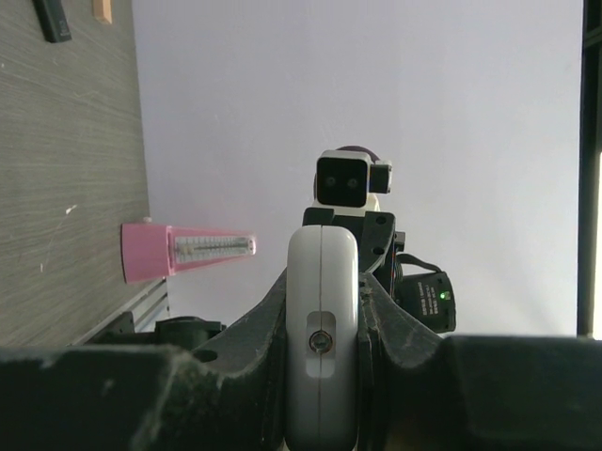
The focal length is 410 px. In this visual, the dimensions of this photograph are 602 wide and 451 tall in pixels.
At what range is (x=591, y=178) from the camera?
2.198m

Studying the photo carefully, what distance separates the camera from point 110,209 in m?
0.614

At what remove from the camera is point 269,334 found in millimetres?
87

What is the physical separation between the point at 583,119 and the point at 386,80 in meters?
2.046

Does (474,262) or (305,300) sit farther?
(474,262)

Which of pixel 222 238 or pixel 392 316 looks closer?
pixel 392 316

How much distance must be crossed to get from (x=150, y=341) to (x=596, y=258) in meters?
2.514

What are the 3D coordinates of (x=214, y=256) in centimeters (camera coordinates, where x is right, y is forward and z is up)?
(-13.7, 67.3, -5.0)

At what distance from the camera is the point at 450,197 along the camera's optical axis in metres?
0.850

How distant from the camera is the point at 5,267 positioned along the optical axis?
384mm

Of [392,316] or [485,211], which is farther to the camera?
[485,211]

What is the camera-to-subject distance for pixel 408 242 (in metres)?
0.857

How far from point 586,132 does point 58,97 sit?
8.553 feet

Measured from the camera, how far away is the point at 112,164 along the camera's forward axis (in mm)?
627

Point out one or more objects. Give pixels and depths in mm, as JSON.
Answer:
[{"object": "remote", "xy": [323, 318], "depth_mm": 91}]

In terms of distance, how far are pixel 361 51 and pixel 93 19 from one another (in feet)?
1.537

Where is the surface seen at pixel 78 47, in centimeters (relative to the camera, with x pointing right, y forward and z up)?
(-28.0, 53.8, 22.6)

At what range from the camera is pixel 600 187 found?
2.126 m
